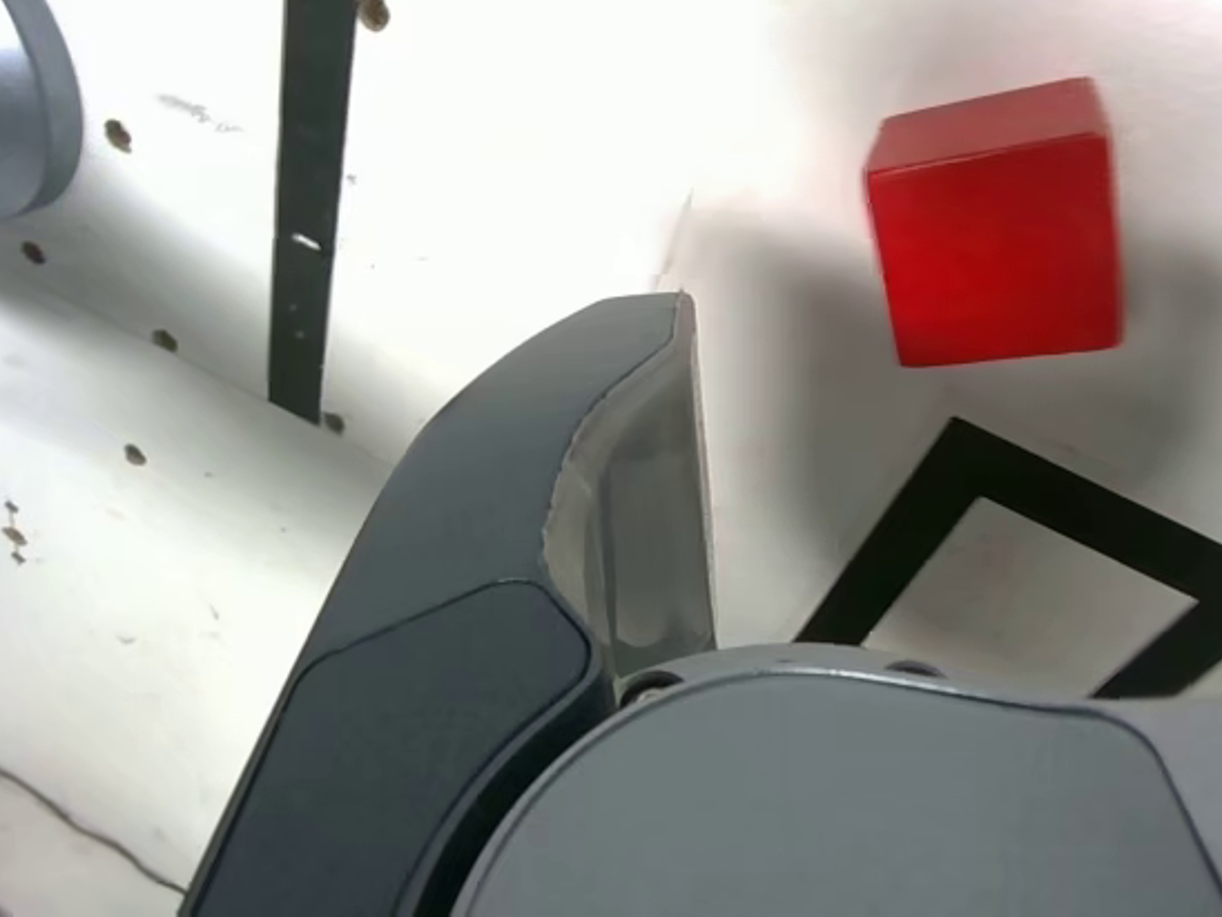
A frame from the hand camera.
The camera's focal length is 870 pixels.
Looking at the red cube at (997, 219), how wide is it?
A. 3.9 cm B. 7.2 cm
A

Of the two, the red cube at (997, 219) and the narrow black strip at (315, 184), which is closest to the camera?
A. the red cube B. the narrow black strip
A

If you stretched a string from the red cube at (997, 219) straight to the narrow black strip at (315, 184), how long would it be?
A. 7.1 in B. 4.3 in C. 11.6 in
A

